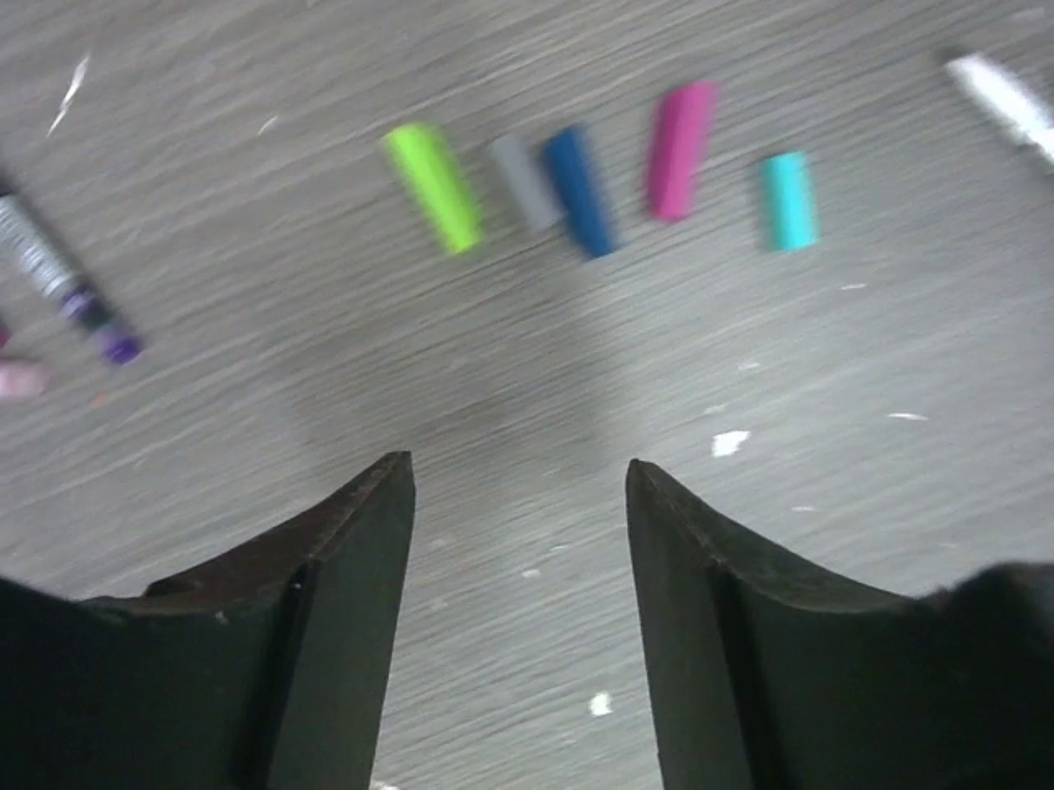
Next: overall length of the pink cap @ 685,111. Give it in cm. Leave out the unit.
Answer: 4.2
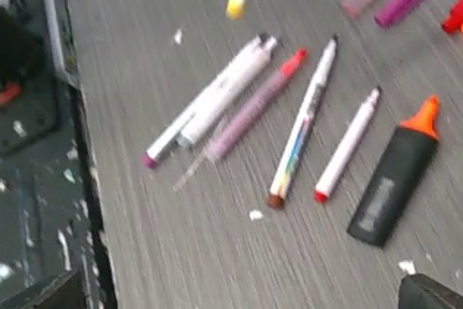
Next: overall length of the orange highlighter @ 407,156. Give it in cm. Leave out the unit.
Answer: 10.1
